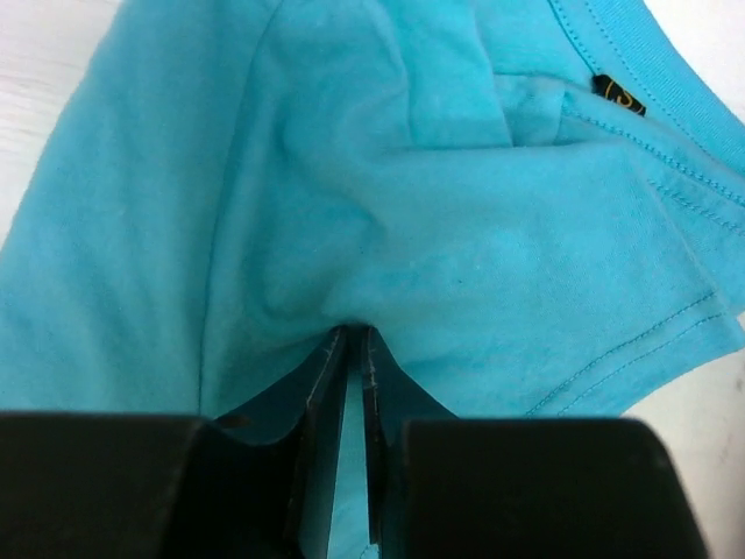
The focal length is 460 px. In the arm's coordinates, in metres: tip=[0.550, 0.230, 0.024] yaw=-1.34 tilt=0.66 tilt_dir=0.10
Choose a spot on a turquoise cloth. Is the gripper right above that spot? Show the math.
Turquoise cloth: pixel (268, 174)
Where the gripper would land: (353, 337)
Offset right in the picture ≈ -0.025 m
Offset up in the picture ≈ 0.052 m
Picture right, in the arm's axes = (cos(yaw), sin(yaw)) = (cos(-1.34), sin(-1.34)) = (0.229, -0.973)
Picture up, in the arm's axes = (-sin(yaw), cos(yaw)) = (0.973, 0.229)
Move = offset right · picture right + offset up · picture up = -0.025 · (0.229, -0.973) + 0.052 · (0.973, 0.229) = (0.045, 0.036) m
Target = tip + move = (0.550, 0.230) + (0.045, 0.036) = (0.595, 0.266) m
Length of the move = √(0.045² + 0.036²) = 0.058 m
Lined up (within 0.02 m)? 0.058 ≥ 0.02, so no
